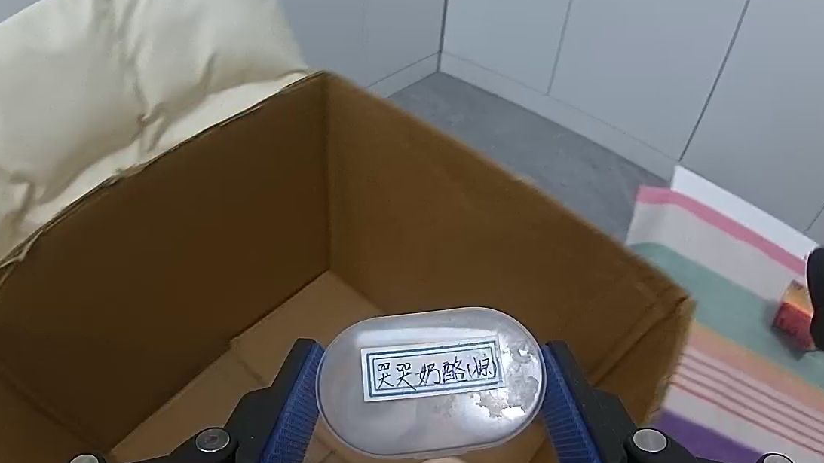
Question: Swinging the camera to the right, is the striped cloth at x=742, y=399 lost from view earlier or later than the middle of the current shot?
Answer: later

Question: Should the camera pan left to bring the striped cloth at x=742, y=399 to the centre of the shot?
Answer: no

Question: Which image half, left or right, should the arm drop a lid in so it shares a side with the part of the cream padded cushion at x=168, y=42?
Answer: left

